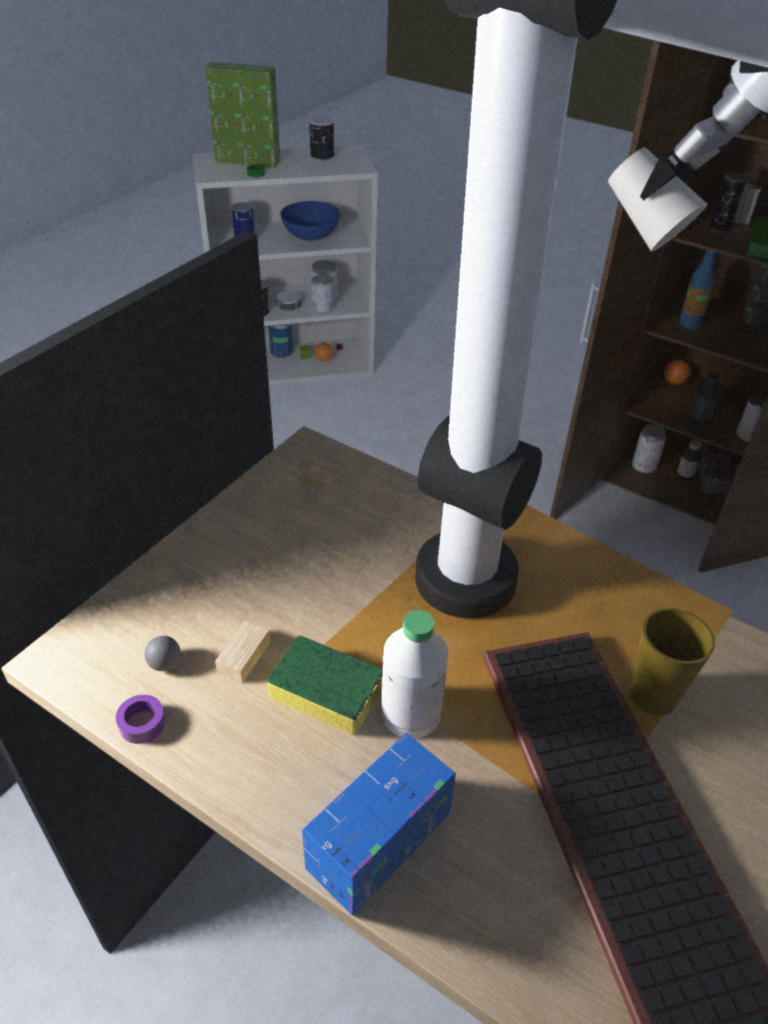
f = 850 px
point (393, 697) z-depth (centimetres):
86.8
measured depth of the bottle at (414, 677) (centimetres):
83.2
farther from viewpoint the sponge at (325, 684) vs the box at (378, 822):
sponge
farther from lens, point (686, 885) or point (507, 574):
point (507, 574)
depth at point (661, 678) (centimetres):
88.2
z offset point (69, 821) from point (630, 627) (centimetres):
30.3
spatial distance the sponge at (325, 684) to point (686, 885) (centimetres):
39.5
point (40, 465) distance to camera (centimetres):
98.5
